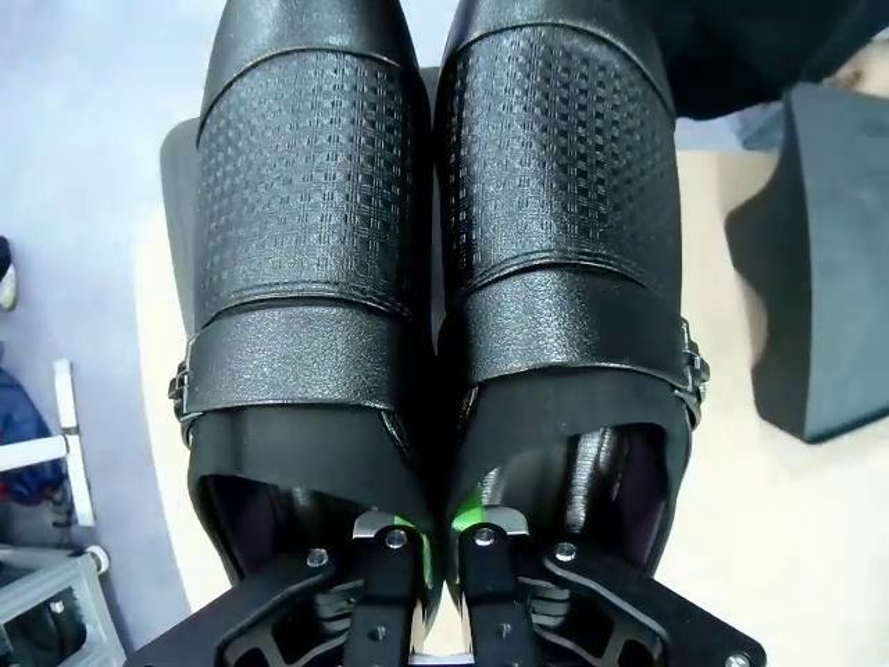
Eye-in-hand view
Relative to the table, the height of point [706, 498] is 0 cm.
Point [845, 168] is 11 cm above the table.
